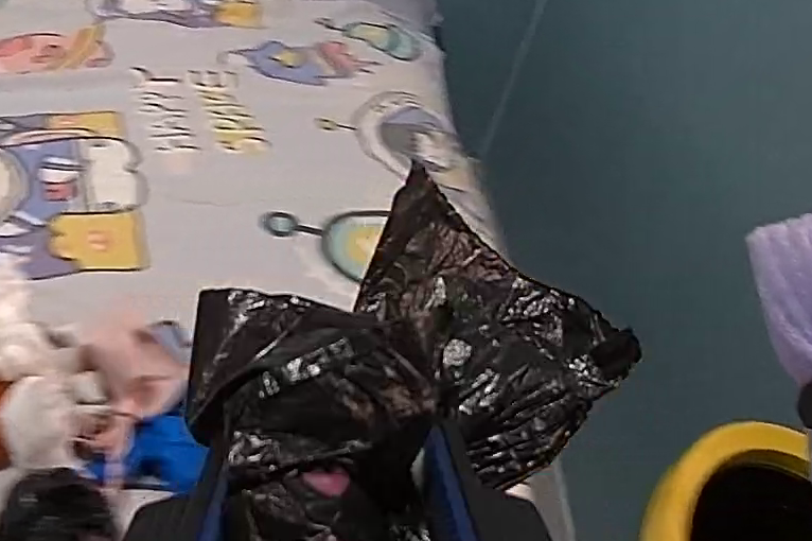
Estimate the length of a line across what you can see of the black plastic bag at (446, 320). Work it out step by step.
Real size ≈ 6.4 cm
Edges: (371, 260), (580, 426)
Apparent size = √((580 − 371)² + (426 − 260)²) = 267 px
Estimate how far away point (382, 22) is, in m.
1.037
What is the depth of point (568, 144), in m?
1.257
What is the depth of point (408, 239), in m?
0.161
